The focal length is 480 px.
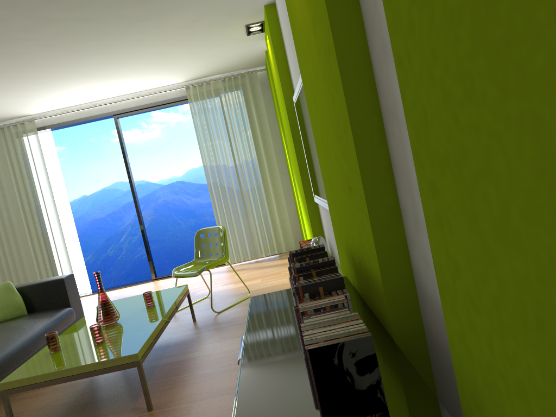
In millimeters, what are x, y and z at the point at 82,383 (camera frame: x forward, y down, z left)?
(3429, 1247, 1394)

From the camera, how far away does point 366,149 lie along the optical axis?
149cm

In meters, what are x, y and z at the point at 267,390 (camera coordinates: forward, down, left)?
(1.37, 0.52, 0.03)

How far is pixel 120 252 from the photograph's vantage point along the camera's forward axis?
501 inches

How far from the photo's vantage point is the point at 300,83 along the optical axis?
3.33 metres

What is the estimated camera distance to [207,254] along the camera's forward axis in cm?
502

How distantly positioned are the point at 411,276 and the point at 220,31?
3901mm

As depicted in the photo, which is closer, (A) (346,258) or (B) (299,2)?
(B) (299,2)

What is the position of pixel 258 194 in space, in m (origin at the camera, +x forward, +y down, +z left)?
(6.74, -0.20, 0.28)

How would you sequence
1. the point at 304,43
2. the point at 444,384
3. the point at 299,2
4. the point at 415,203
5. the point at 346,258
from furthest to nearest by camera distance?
the point at 346,258, the point at 304,43, the point at 299,2, the point at 444,384, the point at 415,203

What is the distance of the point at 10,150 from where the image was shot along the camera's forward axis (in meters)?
6.63

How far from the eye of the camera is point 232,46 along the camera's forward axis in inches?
212

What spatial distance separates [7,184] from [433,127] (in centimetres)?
713

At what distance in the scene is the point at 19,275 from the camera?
6770 millimetres

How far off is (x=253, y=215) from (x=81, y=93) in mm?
2725

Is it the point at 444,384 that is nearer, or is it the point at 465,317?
the point at 465,317

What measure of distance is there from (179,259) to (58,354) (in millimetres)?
10174

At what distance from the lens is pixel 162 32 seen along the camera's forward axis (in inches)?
174

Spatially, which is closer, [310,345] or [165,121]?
[310,345]

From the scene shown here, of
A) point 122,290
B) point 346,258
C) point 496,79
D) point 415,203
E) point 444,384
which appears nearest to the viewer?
point 496,79

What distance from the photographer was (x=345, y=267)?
96.4 inches

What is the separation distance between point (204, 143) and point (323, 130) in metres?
4.76

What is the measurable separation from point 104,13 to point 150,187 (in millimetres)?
9501
